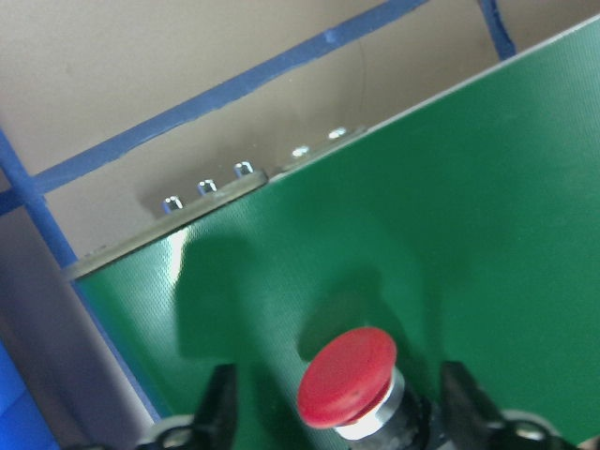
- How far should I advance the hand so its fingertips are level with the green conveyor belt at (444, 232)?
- 0.7 cm.
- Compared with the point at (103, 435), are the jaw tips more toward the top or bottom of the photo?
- Top.
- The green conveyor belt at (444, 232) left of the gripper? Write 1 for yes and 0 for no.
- 0
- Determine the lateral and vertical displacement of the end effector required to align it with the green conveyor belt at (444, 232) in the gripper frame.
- Right: 4.0 cm and up: 5.5 cm.
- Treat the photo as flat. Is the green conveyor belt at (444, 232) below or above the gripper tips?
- Above.
